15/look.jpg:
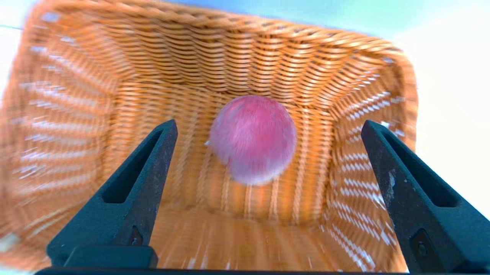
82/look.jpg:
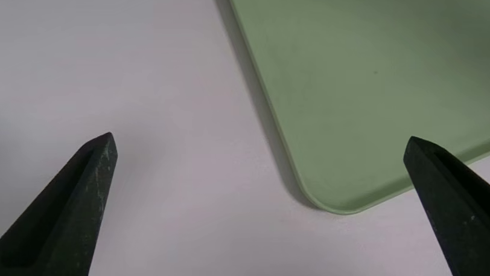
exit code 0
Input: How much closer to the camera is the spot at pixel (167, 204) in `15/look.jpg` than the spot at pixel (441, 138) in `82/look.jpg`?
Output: 5.4 cm
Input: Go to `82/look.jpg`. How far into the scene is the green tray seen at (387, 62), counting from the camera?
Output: 29.5 cm
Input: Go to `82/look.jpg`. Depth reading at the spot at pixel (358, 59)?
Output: 29.1 cm
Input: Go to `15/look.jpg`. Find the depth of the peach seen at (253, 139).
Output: 18.9 cm
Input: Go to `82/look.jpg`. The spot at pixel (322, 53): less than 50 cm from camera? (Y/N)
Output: Y
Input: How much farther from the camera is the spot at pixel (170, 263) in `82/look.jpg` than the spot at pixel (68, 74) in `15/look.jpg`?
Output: 4.2 cm
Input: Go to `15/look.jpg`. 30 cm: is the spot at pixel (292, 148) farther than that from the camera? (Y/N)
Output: N
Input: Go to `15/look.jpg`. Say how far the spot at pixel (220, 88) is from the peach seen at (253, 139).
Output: 9.3 cm
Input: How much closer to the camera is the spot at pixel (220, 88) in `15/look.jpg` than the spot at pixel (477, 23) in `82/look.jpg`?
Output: 5.8 cm
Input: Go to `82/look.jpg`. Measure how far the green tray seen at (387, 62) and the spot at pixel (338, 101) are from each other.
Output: 5.1 cm
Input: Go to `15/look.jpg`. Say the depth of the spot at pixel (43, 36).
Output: 18.2 cm
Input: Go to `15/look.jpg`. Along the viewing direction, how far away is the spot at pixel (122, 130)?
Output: 25.1 cm
